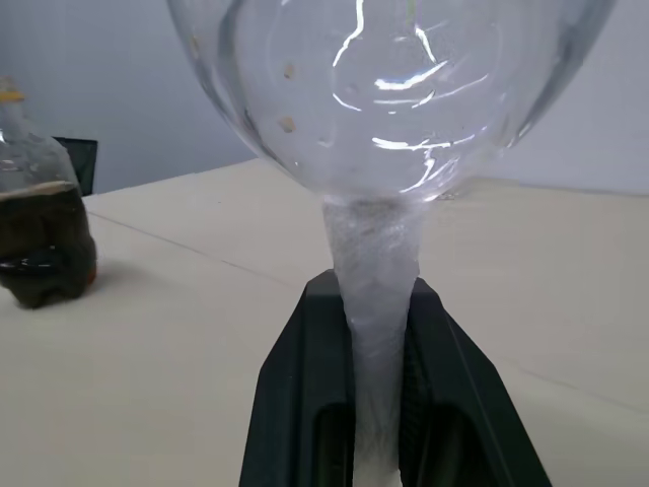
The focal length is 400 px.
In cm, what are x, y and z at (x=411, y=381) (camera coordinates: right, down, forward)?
(1.4, 2.2, 6.3)

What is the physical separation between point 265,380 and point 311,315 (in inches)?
0.51

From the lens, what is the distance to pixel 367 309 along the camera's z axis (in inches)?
2.66

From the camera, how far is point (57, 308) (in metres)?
0.273

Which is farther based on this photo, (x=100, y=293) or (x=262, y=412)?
(x=100, y=293)

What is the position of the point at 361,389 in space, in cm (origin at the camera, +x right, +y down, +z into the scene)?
(0.7, 2.4, 6.7)

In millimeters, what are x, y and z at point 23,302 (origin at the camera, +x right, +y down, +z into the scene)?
(-205, 40, 270)

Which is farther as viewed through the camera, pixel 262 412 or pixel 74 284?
pixel 74 284

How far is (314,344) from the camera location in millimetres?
62

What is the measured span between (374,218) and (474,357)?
0.027 metres

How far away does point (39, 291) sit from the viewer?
0.267 meters

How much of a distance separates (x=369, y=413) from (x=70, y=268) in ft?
0.911

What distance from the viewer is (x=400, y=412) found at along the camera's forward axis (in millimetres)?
68

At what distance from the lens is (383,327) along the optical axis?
6.7cm

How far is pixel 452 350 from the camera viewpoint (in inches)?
2.50

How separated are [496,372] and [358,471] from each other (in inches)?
1.15

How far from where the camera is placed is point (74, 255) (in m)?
0.277

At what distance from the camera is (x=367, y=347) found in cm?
6.7

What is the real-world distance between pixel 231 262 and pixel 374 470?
28.4 centimetres
